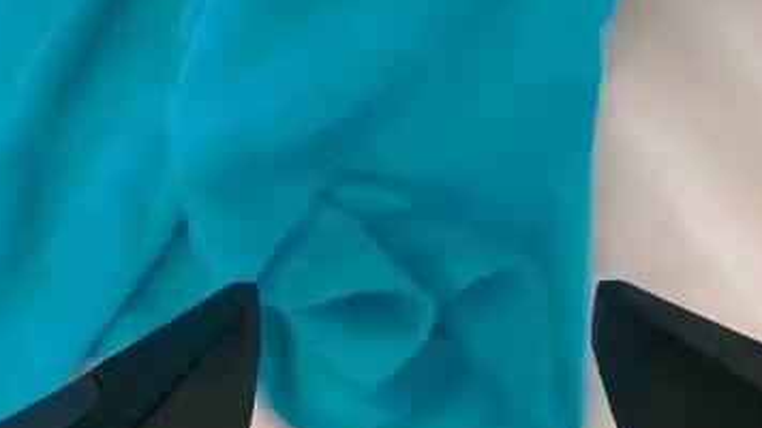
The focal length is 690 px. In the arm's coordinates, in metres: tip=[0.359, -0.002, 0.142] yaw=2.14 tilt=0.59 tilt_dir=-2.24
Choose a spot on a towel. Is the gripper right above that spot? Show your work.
Towel: pixel (377, 324)
Where the gripper would land: (491, 326)
Error right in the picture ≈ -0.041 m
Error up in the picture ≈ 0.001 m
Picture right, in the arm's axes = (cos(yaw), sin(yaw)) = (cos(2.14), sin(2.14)) = (-0.539, 0.842)
Picture up, in the arm's axes = (-sin(yaw), cos(yaw)) = (-0.842, -0.539)
Move = error right * picture right + error up * picture up = -0.041 * (-0.539, 0.842) + 0.001 * (-0.842, -0.539) = (0.021, -0.035) m
New position = tip + move = (0.359, -0.002) + (0.021, -0.035) = (0.380, -0.037) m
Length of the move = sqrt(0.021^2 + (-0.035)^2) = 0.041 m
Lined up (within 0.02 m)? 0.041 >= 0.02, so no
